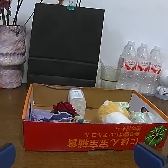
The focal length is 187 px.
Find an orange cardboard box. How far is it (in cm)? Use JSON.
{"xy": [95, 137], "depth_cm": 35.9}
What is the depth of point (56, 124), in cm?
33.4
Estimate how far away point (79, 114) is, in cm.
44.9
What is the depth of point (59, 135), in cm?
34.6
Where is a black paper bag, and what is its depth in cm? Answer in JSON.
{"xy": [66, 46], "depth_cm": 63.8}
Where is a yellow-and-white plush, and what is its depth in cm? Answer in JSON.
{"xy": [113, 113], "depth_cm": 41.8}
